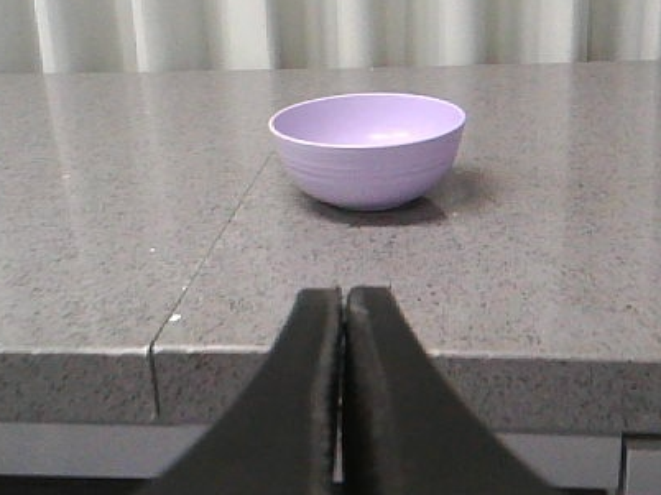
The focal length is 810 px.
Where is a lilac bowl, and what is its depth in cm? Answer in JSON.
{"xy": [364, 152], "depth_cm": 48.9}
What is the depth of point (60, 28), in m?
1.029
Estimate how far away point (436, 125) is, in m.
0.586
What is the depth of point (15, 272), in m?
0.481
